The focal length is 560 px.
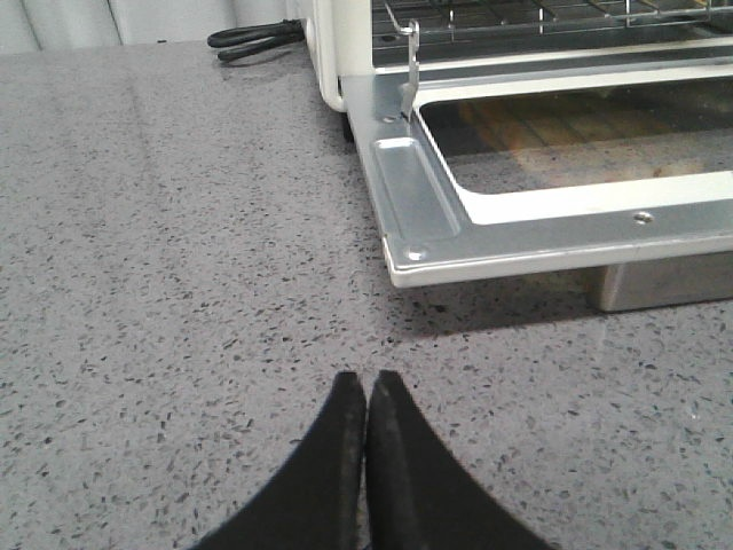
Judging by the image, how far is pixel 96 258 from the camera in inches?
9.76

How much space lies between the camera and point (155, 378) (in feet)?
0.612

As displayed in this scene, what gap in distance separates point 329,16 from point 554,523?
22.8 cm

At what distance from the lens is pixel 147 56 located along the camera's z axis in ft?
1.688

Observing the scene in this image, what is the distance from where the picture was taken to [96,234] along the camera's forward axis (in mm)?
264

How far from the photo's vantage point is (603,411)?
0.163 meters

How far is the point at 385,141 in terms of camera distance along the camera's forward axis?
0.778ft

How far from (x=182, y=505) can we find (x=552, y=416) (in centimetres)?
10.5

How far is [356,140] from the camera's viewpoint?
0.784 feet

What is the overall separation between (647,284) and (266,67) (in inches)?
14.46

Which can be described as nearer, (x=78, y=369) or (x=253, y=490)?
(x=253, y=490)

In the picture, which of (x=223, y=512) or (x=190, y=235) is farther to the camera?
(x=190, y=235)

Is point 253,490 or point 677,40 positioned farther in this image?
point 677,40

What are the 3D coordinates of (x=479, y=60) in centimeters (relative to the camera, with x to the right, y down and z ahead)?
(6.1, -10.5, 30.9)

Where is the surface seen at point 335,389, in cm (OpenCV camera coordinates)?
(-0.6, 2.5, 10.2)

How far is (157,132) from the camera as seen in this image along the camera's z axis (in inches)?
14.31

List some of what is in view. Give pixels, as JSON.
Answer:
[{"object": "black cable", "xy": [253, 38]}]

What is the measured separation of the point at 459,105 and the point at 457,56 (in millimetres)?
28
